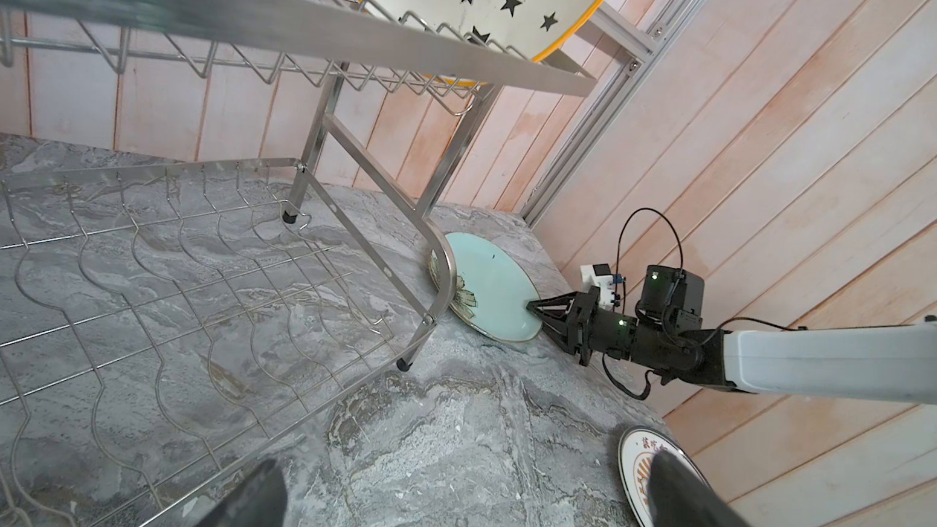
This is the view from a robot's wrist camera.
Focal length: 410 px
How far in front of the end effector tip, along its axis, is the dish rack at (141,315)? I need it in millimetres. roughly 218 mm
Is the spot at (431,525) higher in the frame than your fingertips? no
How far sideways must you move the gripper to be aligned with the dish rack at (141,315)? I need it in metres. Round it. left 0.28 m
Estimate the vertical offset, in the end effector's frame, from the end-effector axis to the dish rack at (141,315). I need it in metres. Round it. down 0.12 m
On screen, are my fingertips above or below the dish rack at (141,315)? below
